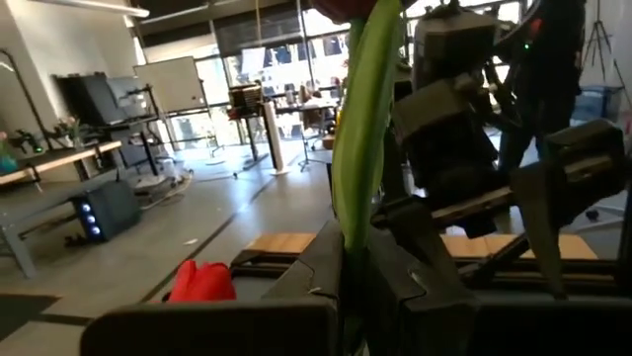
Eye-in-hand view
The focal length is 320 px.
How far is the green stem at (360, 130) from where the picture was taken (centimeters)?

Approximately 8.2 cm

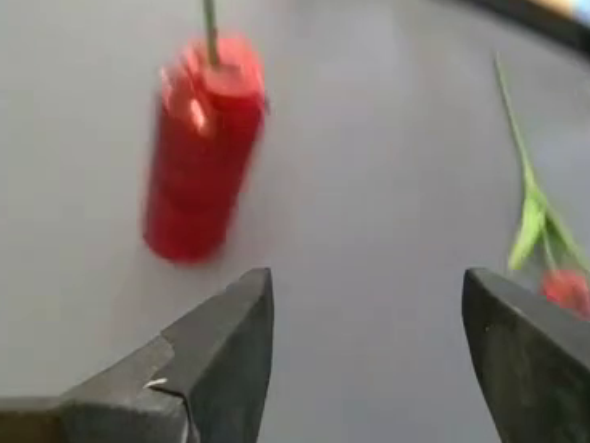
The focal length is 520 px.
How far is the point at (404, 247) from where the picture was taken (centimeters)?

Approximately 37.0 cm

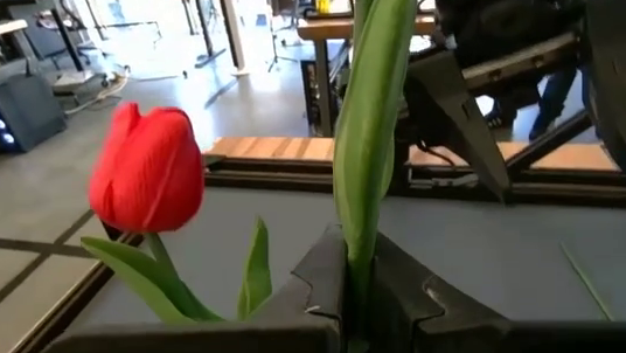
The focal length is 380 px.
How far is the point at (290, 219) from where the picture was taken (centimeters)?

Approximately 59.1 cm

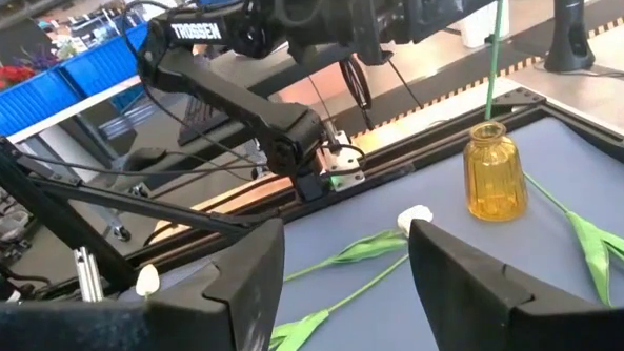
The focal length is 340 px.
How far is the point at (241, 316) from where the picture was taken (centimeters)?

Approximately 6.5 cm

